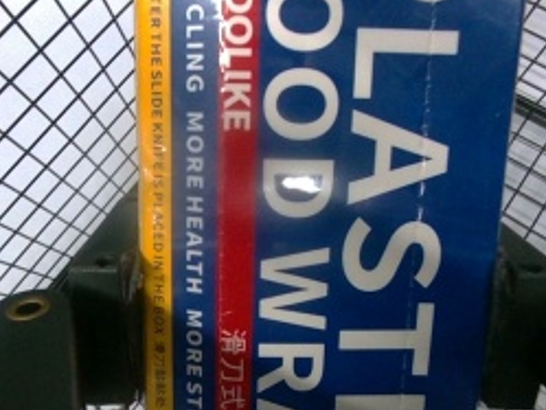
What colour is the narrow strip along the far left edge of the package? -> Yellow-orange
How far back from the lens is the point at (51, 220)? -> Somewhere near 20.4 cm.
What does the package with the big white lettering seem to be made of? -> Cardboard with a shiny plastic covering
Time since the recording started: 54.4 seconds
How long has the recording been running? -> 54.4 seconds
Quick one: the point at (226, 395) or the point at (525, 180), which is farther out from the camera? -> The point at (525, 180) lies farther out.
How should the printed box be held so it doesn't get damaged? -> Grip its sides gently, without crushing it
Tell me how far into the scene the plastic wrap box near (351, 189) sits, measured from the camera. -> 6.0 cm, roughly.
